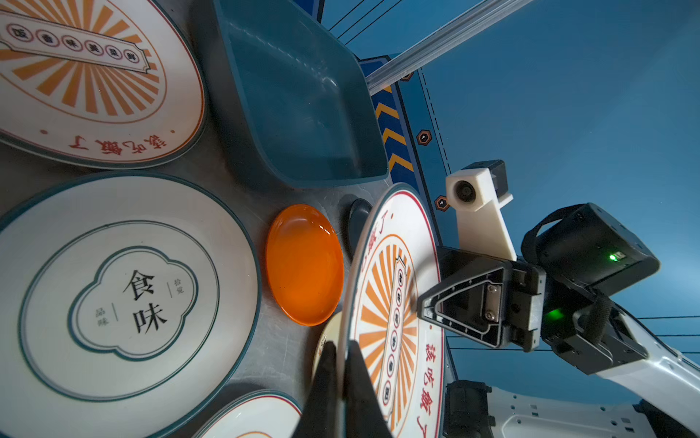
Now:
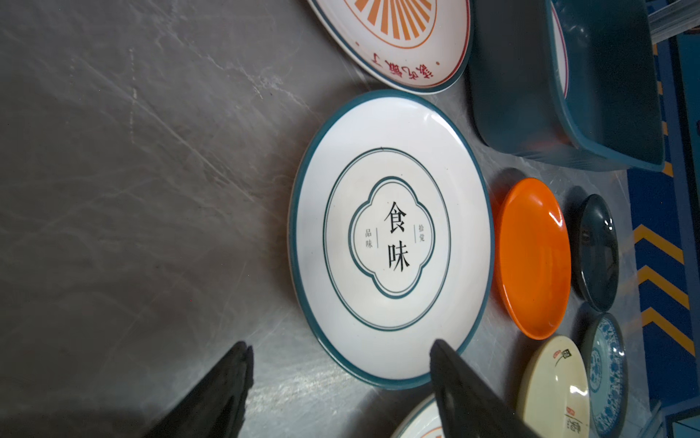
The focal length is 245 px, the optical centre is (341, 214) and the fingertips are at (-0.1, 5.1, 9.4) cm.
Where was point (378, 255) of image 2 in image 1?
[120, 327]
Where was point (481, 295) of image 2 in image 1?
[251, 319]
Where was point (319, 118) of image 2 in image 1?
out of view
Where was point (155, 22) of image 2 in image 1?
out of view
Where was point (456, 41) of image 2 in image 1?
[191, 107]
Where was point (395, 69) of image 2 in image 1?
[111, 147]
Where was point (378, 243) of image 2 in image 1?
[117, 316]
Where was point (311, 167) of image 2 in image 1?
out of view
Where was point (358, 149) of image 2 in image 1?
[68, 236]
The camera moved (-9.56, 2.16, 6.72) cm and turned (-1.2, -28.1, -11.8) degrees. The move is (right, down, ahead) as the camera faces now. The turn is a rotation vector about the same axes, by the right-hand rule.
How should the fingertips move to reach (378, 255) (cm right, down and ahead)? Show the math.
Same point in image 1: (120, 327)
Lens distortion: small
With the camera's turn undone = (120, 327) rotated by (1.2, 28.1, 11.8) degrees = (268, 269)
Disparity in x = 268 − 378 = -110 px
Pixels from centre = 268 − 341 = -73 px
Depth = (focal length × move right − pixels from centre × move ahead) / disparity = (245 × (-9.56) − (-73) × 6.72) / (-110) = (-2342.2 − (-490.56)) / (-110) = -1851.64 / (-110) = 16.8 cm
Right of the camera ≈ 2.5 cm
Down from the camera ≈ 2.6 cm
From the fingertips = (right, down, depth) − fingertips = (2.5, 2.6, 16.8) − (-0.1, 5.1, 9.4) = (2.6, -2.5, 7.4) cm
Would closing now pinch that exact spot? no
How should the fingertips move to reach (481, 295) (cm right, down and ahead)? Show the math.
Same point in image 1: (251, 319)
Lens distortion: small
With the camera's turn undone = (251, 319) rotated by (1.2, 28.1, 11.8) degrees = (357, 299)
Disparity in x = 357 − 481 = -124 px
Pixels from centre = 357 − 341 = 16 px
Depth = (focal length × move right − pixels from centre × move ahead) / disparity = (245 × (-9.56) − 16 × 6.72) / (-124) = (-2342.2 − 107.52) / (-124) = -2449.72 / (-124) = 19.8 cm
Right of the camera ≈ 11.3 cm
Down from the camera ≈ 6.1 cm
From the fingertips = (right, down, depth) − fingertips = (11.3, 6.1, 19.8) − (-0.1, 5.1, 9.4) = (11.4, 1.0, 10.4) cm
Would closing now pinch that exact spot? no
